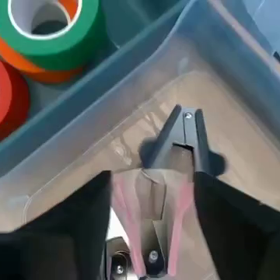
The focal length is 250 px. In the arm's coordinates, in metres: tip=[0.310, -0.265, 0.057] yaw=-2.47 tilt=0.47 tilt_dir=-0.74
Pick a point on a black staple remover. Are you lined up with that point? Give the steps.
Black staple remover: at (185, 140)
Where the gripper would land: (154, 179)
Error right in the image ≈ 0.019 m
Error up in the image ≈ 0.023 m
Image right, in the arm's axes = (cos(yaw), sin(yaw)) = (cos(-2.47), sin(-2.47)) = (-0.783, -0.622)
Image up, in the arm's axes = (-sin(yaw), cos(yaw)) = (0.622, -0.783)
Move = error right × image right + error up × image up = 0.019 × (-0.783, -0.622) + 0.023 × (0.622, -0.783) = (-0.001, -0.030) m
New position = tip + move = (0.310, -0.265) + (-0.001, -0.030) = (0.309, -0.295) m
Distance to move = √((-0.001)² + (-0.030)²) = 0.030 m
Lined up (within 0.02 m)? 0.030 ≥ 0.02, so no
